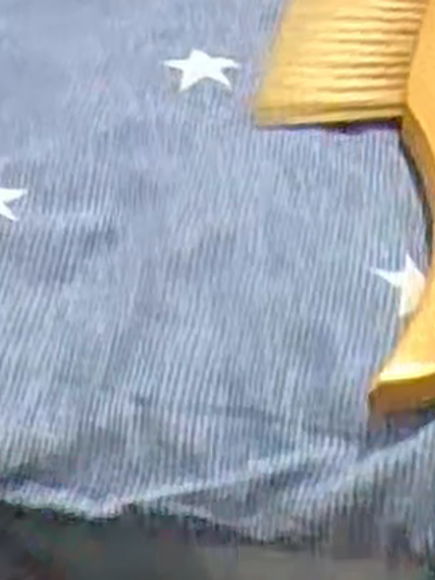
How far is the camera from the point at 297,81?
18.54 inches

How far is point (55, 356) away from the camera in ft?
1.296

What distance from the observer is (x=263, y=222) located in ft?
1.377

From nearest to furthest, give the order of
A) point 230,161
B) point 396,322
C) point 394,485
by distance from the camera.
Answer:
point 394,485 → point 396,322 → point 230,161

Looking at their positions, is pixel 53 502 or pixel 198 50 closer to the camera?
pixel 53 502

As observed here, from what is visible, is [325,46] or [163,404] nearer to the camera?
[163,404]

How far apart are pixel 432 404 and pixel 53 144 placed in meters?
0.200

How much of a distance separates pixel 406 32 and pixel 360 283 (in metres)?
0.141

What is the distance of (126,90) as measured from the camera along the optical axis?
472 millimetres

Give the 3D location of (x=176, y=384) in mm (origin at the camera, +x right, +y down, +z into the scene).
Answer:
(-15, 35, 387)

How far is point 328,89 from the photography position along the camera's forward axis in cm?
46.7

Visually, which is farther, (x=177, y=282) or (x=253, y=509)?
(x=177, y=282)

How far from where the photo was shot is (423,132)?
0.449 m

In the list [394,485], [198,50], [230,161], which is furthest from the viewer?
[198,50]

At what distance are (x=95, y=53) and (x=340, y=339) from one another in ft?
0.637

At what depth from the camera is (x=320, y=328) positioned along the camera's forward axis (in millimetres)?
392

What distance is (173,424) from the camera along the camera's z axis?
1.256ft

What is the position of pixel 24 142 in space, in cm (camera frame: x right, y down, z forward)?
(-8.4, -6.4, 45.4)

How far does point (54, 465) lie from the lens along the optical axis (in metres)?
0.381

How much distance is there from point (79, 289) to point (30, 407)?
0.175ft

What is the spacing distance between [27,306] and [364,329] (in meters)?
0.131

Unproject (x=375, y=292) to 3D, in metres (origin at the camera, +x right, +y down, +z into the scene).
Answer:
(0.059, 0.001, 0.399)

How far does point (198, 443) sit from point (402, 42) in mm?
213
